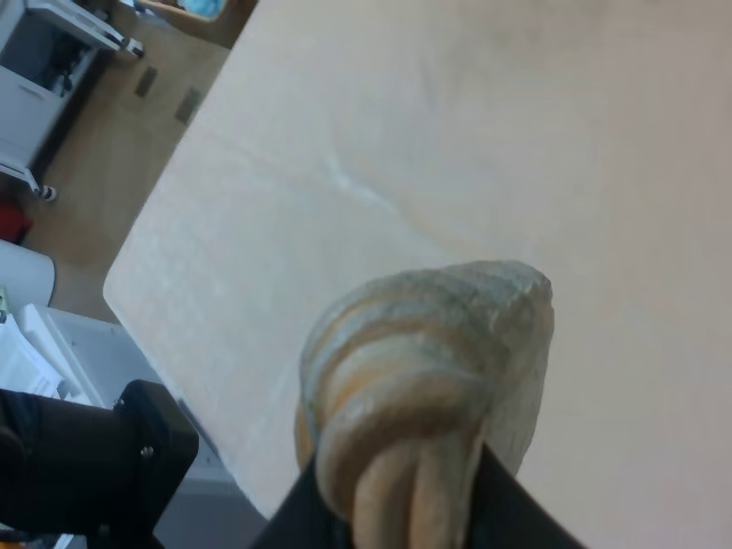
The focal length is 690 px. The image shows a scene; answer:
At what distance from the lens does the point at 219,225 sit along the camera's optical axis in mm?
640

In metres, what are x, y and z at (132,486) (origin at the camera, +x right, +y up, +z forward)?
(-0.034, -0.031, 0.104)

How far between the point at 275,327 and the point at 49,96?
303.6 cm

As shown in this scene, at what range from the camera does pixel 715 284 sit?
1.134 feet

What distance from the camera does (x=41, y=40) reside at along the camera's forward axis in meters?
3.023

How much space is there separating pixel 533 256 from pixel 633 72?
123 mm

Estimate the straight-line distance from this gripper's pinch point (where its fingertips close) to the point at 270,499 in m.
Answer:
0.396

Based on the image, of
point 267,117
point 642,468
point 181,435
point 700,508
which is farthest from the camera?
point 267,117

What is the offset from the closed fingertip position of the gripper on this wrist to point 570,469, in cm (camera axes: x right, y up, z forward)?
(10.3, -6.9, 24.2)

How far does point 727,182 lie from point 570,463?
16.6 centimetres

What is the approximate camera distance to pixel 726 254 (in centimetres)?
34.7

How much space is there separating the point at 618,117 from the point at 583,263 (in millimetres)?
91

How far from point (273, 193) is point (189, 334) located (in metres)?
0.146

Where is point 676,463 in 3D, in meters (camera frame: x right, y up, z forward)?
(0.047, -0.028, 0.105)

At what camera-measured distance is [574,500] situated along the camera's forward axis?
0.355 meters

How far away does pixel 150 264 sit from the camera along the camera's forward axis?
698 mm

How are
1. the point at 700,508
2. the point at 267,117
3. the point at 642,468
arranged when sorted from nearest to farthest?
the point at 700,508, the point at 642,468, the point at 267,117

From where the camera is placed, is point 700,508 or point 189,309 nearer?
point 700,508

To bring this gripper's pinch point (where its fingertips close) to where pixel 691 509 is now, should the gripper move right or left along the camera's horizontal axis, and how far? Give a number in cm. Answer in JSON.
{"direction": "right", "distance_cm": 4.3}

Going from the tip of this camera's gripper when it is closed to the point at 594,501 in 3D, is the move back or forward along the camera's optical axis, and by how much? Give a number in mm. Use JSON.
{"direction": "forward", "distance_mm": 230}

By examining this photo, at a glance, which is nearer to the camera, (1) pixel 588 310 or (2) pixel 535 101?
(1) pixel 588 310

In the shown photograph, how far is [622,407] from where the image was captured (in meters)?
0.355

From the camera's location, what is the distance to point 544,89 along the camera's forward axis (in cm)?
44.8

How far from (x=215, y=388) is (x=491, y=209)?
10.72 inches

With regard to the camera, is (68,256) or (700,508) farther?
(68,256)

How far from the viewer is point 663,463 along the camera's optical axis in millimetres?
110

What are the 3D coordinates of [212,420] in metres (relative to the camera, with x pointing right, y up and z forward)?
(-0.121, -0.114, 0.555)
